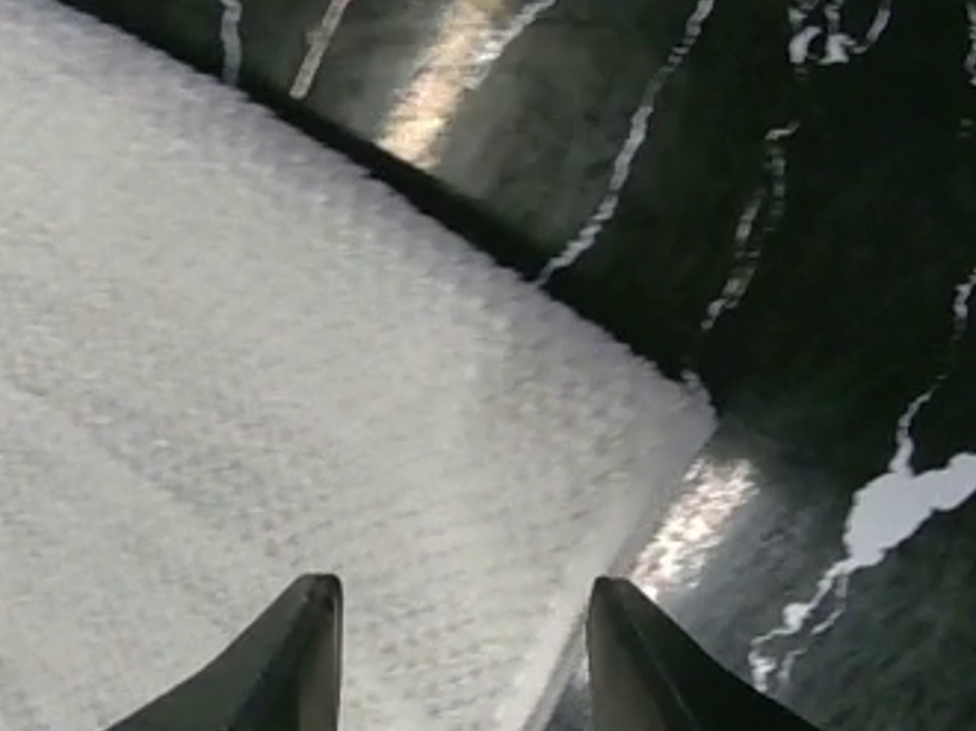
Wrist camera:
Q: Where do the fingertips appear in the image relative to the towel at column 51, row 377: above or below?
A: below
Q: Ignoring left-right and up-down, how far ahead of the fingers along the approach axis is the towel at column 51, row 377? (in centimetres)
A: 8.8 cm
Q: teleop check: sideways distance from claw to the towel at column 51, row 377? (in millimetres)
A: 88 mm to the left
